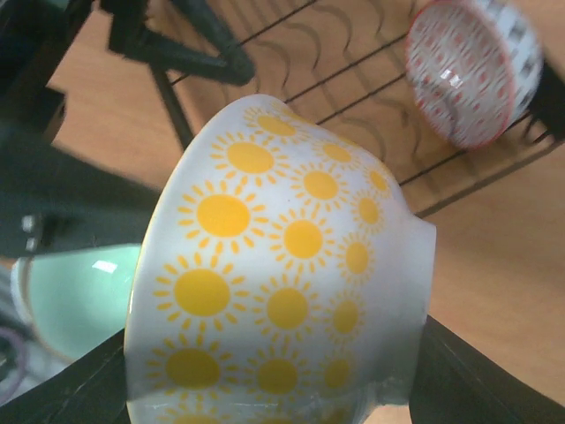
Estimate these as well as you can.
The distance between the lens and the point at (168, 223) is 69 millimeters.
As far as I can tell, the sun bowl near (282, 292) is 70 millimeters from the camera.
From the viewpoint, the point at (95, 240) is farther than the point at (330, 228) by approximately 59 millimeters.
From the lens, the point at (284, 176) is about 78 millimeters away.
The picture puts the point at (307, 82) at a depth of 369 millimeters.
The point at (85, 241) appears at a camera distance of 133 millimeters.
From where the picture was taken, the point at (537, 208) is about 298 millimeters away.
